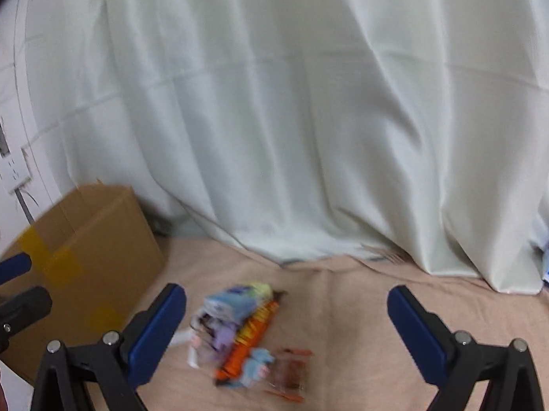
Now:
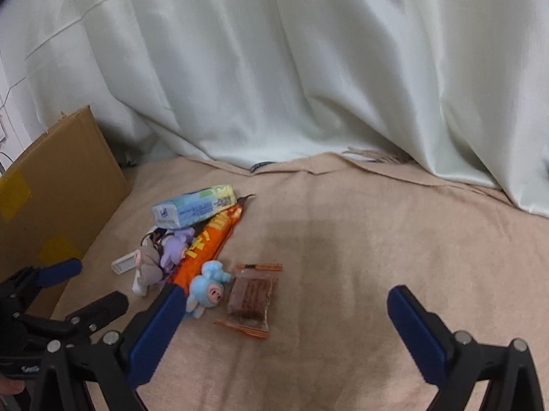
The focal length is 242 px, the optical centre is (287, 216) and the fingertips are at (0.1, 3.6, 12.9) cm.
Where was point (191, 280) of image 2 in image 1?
[244, 361]
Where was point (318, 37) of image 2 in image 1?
[346, 165]
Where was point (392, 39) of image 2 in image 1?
[407, 175]
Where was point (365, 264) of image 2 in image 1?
[376, 347]
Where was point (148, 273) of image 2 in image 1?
[205, 354]
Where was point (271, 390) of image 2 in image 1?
out of view
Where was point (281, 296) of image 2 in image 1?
[312, 372]
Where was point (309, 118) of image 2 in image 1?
[330, 219]
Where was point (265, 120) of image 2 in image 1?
[292, 217]
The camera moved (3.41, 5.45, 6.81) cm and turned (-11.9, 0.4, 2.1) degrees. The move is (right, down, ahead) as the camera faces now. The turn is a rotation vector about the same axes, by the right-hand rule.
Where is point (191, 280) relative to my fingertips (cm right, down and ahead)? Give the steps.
Match in image 1: (244, 361)
Lens distortion: significant, but it mostly cancels in the depth
Without the rotation = (244, 361) rotated by (11.9, -0.4, -2.1) degrees = (250, 301)
Disparity in x = 250 - 191 = 59 px
Pixels from centre = 250 - 287 = -37 px
Depth = (focal length * move right - pixels from centre * move ahead) / disparity = (242 * 3.41 - (-37) * 6.81) / 59 = (825.22 - (-251.97)) / 59 = 1077.19 / 59 = 18.3 cm
Right of the camera ~ -7.8 cm
Down from the camera ~ 5.2 cm
Offset = (right, down, depth) - fingertips = (-7.8, 5.2, 18.3) - (0.1, 3.6, 12.9) = (-7.9, 1.6, 5.4) cm
Between the fingers? no
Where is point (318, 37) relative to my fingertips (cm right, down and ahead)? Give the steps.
Match in image 1: (346, 165)
Lens distortion: too large to triangulate
Depth by eye ~ 18.4 cm
Right of the camera ~ 2.9 cm
Down from the camera ~ -17.2 cm
Offset = (right, down, depth) - fingertips = (2.9, -17.2, 18.4) - (0.1, 3.6, 12.9) = (2.8, -20.8, 5.5) cm
Between the fingers? no
